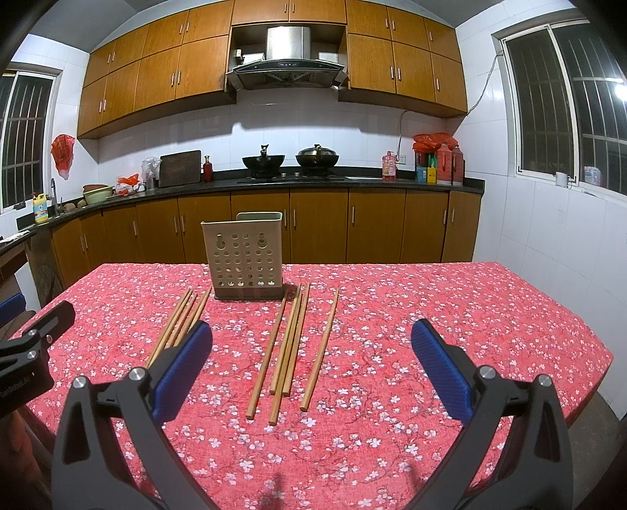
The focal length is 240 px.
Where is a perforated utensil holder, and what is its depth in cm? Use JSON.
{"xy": [242, 248], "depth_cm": 38.1}
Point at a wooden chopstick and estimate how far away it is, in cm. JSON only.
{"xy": [305, 401], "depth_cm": 21.5}
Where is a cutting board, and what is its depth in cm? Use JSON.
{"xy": [179, 169], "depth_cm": 177.8}
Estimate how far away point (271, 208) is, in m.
1.489
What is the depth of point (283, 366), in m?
0.265
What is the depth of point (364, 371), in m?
0.259
